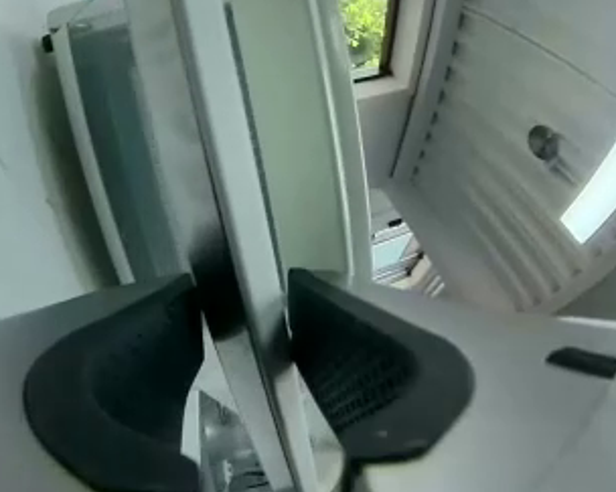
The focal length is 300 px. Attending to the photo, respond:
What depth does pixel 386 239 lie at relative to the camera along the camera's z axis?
197.73 inches

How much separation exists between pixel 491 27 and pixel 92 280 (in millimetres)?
2567

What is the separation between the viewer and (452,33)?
1.97 meters

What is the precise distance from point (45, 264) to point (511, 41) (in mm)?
2504

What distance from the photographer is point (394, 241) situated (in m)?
5.14

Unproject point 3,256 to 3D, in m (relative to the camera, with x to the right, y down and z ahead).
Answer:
(-0.201, 0.026, 0.156)

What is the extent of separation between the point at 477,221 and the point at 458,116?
982 mm

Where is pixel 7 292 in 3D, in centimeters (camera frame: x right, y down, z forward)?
(-19.5, 5.1, 15.8)

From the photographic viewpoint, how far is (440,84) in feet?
7.90

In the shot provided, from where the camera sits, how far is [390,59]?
2.44 metres

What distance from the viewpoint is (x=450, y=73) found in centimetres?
227.2

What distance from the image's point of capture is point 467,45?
1962 millimetres

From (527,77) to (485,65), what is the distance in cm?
38.1

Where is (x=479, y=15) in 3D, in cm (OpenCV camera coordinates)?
(134.2, -151.2, 170.1)

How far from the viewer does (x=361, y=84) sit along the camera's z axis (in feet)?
8.07

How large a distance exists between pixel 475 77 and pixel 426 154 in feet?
3.59

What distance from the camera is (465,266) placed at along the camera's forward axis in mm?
3018
